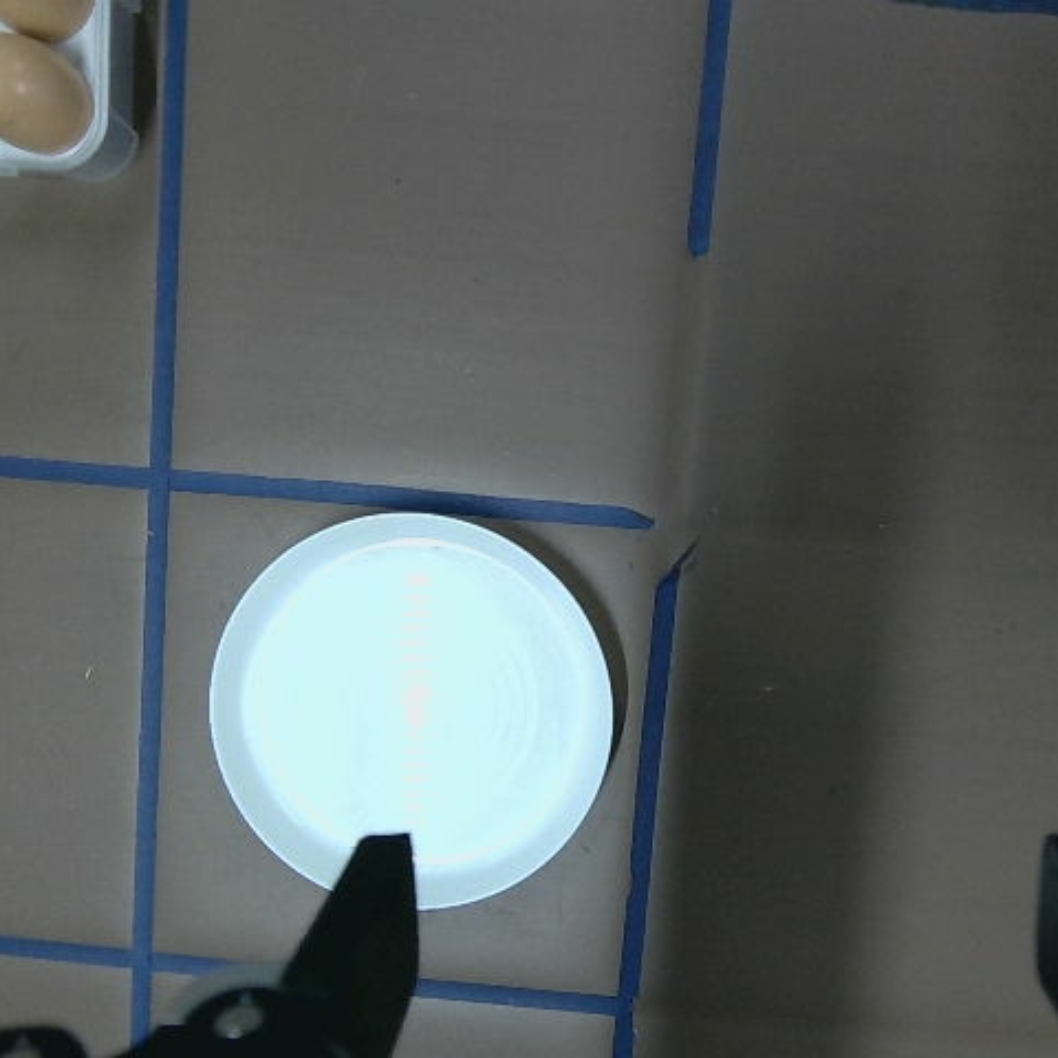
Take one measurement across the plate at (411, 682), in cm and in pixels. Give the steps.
Real span ≈ 18.7 cm
Edges: (214, 663), (608, 750)
Apparent span = sqrt((608 - 214)^2 + (750 - 663)^2) = 403 px
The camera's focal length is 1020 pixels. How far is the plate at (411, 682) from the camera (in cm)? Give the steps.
Depth = focal length * real span / apparent span = 1020 * 18.7 / 403 = 47.3 cm
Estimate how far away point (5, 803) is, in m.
0.492
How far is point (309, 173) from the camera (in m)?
0.457
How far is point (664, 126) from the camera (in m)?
0.450
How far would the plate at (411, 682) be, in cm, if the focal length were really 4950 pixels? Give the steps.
Depth = focal length * real span / apparent span = 4950 * 18.7 / 403 = 229.7 cm
